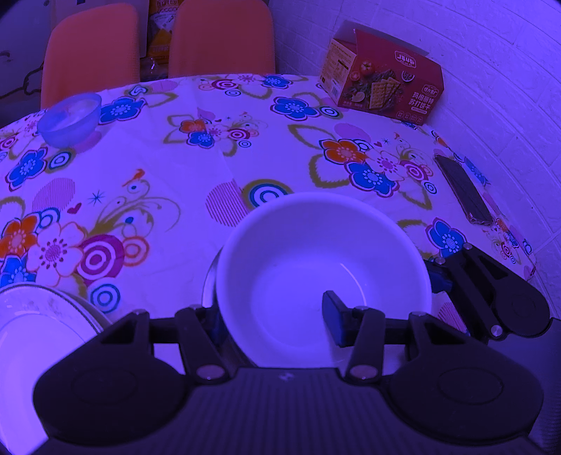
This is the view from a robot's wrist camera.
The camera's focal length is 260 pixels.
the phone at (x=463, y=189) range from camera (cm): 37
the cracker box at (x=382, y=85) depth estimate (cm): 40
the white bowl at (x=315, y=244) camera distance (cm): 16
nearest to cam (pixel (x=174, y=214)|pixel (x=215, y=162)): pixel (x=174, y=214)
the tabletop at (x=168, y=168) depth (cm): 25
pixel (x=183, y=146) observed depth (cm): 28
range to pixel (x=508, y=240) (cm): 34
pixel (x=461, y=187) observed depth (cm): 37
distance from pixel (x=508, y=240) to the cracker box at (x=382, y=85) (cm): 36
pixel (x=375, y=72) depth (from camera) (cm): 38
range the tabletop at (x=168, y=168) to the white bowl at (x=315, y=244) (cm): 19
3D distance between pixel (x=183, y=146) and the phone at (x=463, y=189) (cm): 43
